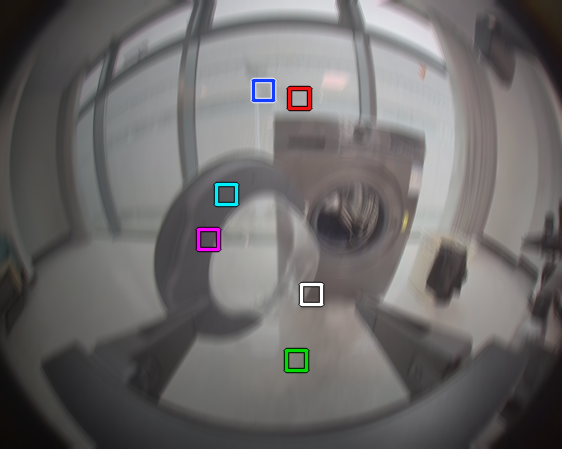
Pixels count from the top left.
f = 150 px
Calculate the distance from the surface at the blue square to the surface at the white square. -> 57.2 in
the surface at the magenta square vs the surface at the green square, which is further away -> the surface at the green square
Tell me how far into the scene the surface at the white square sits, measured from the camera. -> 27.4 in
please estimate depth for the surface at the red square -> 38.0 in
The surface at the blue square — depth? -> 37.5 in
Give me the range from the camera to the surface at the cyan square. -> 9.3 in
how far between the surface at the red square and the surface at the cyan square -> 47.5 in
